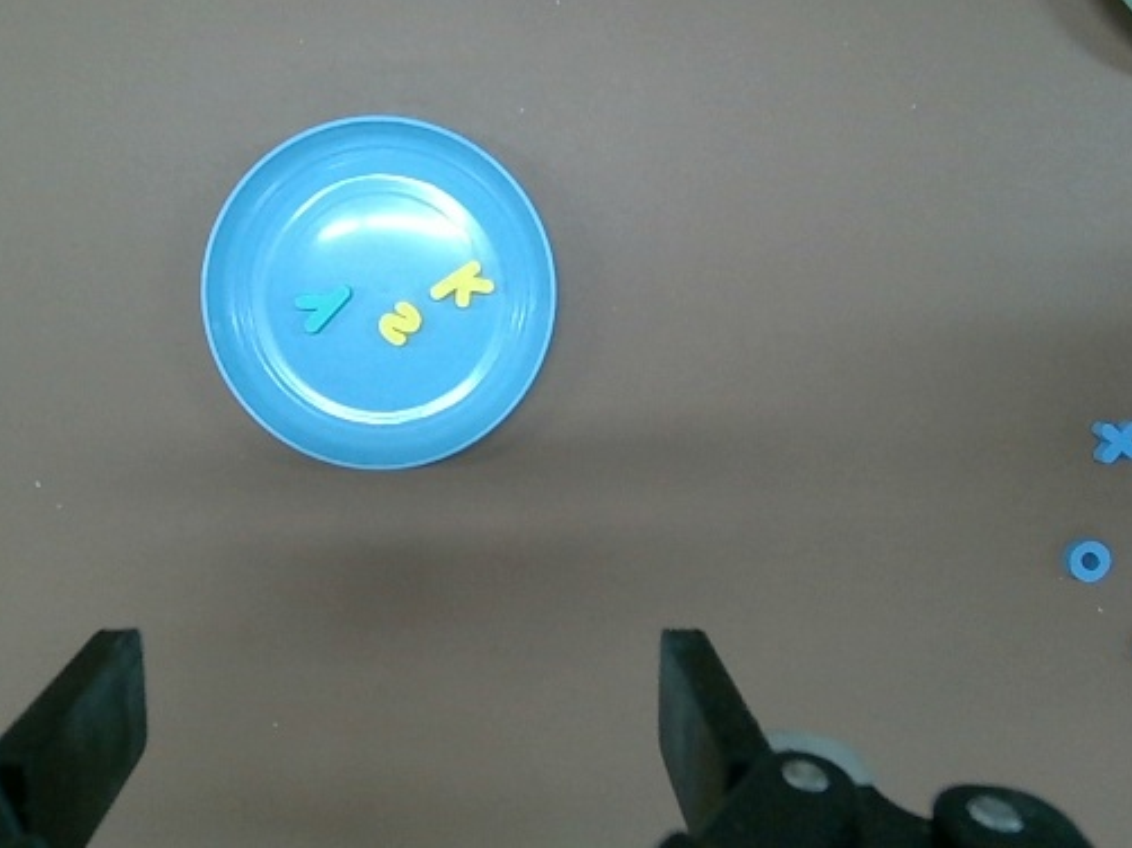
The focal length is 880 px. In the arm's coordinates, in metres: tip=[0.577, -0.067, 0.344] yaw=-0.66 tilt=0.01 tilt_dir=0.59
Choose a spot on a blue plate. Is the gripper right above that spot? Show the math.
Blue plate: at (379, 294)
Spot straight below the gripper: (442, 376)
Error right in the picture ≈ -0.035 m
Error up in the picture ≈ 0.047 m
Picture right, in the arm's axes = (cos(yaw), sin(yaw)) = (cos(-0.66), sin(-0.66)) = (0.790, -0.613)
Picture up, in the arm's axes = (-sin(yaw), cos(yaw)) = (0.613, 0.790)
Move = error right × picture right + error up × picture up = -0.035 × (0.790, -0.613) + 0.047 × (0.613, 0.790) = (0.001, 0.059) m
New position = tip + move = (0.577, -0.067) + (0.001, 0.059) = (0.578, -0.008) m
Length of the move = √(0.001² + 0.059²) = 0.059 m
Lined up (within 0.02 m)? 0.059 ≥ 0.02, so no
